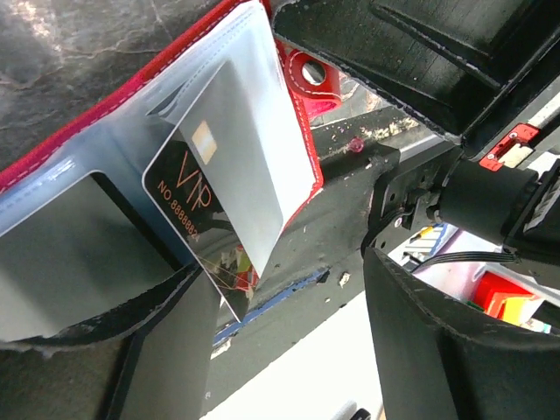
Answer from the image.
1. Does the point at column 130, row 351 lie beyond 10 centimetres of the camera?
No
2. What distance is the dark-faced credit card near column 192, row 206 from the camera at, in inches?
I'd say 5.3 inches.
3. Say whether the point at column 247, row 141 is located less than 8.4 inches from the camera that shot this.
Yes
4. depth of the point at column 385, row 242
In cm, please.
Roughly 27.2 centimetres.
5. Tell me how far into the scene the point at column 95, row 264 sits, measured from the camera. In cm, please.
Depth: 12.9 centimetres.
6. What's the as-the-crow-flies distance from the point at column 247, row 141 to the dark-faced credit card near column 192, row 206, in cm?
About 3.3 centimetres, straight-line.
